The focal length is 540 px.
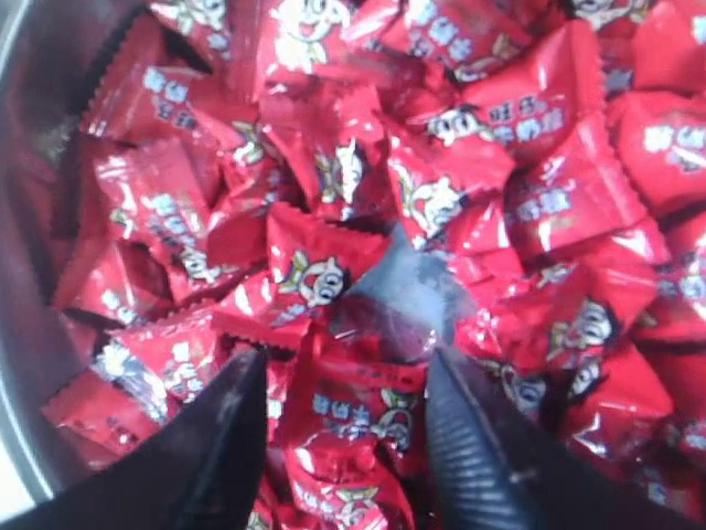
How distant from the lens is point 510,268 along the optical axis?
0.347ft

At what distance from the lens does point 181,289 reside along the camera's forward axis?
5.25 inches

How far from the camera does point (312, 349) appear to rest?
0.130 m

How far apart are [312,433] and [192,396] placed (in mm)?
34

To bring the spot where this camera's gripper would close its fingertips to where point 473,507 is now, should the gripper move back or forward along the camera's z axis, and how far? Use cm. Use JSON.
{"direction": "back", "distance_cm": 3.2}

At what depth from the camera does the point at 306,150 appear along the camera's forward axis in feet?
0.353

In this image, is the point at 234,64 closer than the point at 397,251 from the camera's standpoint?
Yes

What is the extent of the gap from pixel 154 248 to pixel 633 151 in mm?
100

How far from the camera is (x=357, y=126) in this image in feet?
0.356

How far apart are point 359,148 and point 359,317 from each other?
0.155 ft

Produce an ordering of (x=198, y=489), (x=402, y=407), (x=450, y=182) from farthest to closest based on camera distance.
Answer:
(x=402, y=407) > (x=450, y=182) > (x=198, y=489)

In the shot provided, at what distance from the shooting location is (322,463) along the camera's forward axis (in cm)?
13.8

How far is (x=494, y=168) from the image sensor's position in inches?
3.61

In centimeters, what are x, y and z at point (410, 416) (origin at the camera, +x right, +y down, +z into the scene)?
(1.4, 4.2, 13.0)

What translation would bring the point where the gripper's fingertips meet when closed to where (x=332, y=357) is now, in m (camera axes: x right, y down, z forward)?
(-0.004, -0.004, 0.010)

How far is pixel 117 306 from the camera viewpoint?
0.135 meters

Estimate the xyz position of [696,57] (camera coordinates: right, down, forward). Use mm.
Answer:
(57, -30, 90)

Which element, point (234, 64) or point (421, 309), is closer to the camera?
point (234, 64)

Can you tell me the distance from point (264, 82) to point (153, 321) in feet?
0.218

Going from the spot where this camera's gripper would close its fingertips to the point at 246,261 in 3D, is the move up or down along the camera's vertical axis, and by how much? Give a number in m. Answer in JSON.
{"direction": "up", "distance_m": 0.027}

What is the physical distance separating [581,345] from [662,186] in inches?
1.31

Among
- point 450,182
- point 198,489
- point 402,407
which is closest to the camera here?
point 198,489

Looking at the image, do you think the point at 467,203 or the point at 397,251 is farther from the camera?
the point at 397,251

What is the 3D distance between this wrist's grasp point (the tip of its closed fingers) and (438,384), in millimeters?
21

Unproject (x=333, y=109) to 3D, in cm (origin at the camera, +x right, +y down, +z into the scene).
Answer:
(-0.4, -2.7, 11.1)

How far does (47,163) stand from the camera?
0.415 ft

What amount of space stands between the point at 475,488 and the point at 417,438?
47 mm
